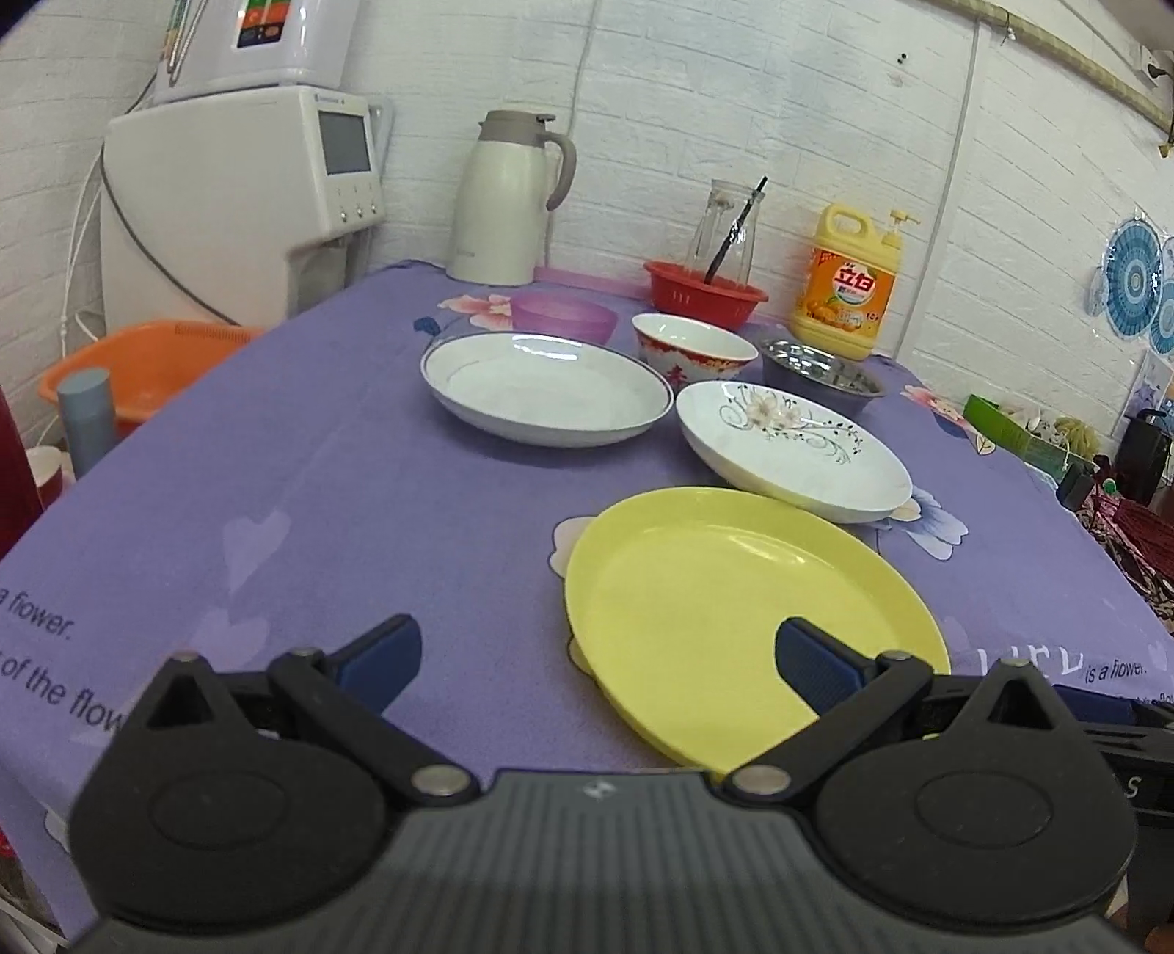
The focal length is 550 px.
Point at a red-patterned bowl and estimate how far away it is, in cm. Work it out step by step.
Location: (694, 357)
Endpoints: (636, 338), (742, 370)
Size in the image = sqrt((742 - 636)^2 + (370 - 338)^2) = 111 px
Actual size ≈ 9.2 cm
Distance = focal length * actual size / size in the image = 550 * 9.2 / 111 = 45.6 cm
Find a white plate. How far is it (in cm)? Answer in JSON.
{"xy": [547, 388], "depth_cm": 40.6}
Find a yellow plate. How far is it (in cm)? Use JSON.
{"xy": [734, 609], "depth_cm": 24.6}
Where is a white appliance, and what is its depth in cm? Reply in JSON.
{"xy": [243, 197], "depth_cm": 52.8}
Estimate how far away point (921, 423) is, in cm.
58.2
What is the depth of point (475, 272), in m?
0.710
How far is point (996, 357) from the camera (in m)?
0.921
